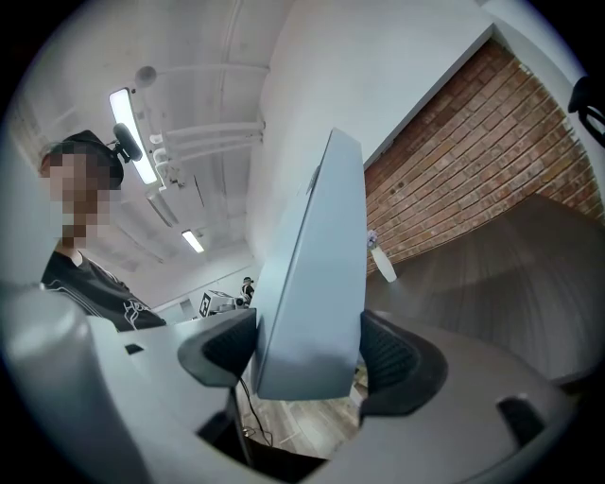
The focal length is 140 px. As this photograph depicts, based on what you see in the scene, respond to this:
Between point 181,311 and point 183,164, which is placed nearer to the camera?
point 183,164

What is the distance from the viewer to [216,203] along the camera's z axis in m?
2.91

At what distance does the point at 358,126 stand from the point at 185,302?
5454 mm

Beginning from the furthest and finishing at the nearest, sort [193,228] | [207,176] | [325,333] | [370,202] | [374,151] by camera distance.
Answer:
[193,228] > [207,176] > [370,202] > [374,151] > [325,333]

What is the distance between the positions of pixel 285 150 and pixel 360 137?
3.036ft

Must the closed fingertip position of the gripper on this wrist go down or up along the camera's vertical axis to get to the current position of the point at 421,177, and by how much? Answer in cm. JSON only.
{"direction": "up", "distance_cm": 42.9}

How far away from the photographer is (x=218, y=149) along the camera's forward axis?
1.45 m

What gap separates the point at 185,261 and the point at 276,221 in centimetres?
387.9

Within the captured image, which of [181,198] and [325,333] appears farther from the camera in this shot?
[181,198]

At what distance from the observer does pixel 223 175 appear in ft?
7.71

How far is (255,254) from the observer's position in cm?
437.6

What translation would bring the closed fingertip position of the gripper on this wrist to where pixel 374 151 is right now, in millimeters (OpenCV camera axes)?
(436, -585, 611)

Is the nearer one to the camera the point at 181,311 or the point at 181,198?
the point at 181,198

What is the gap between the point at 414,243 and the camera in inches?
32.48

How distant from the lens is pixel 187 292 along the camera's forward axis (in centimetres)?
348.6

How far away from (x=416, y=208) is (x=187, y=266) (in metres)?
5.49

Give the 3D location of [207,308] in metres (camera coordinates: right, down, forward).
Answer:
(-0.209, 0.149, 0.261)

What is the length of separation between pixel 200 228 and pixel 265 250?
6.015 ft

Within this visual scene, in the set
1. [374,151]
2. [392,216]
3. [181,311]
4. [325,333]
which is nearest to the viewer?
[325,333]

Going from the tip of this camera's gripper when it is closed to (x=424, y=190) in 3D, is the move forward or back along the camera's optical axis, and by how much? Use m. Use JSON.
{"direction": "forward", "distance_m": 0.562}

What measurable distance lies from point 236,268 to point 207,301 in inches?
185.03

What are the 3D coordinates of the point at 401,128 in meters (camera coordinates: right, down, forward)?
(0.545, -0.626, 0.573)

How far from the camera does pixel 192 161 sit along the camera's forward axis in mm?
1748

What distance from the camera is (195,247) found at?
3356 mm

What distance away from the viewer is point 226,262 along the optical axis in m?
4.41

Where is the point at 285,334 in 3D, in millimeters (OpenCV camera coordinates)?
(-10, 52, 71)

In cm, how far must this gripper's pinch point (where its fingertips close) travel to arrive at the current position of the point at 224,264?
504.0
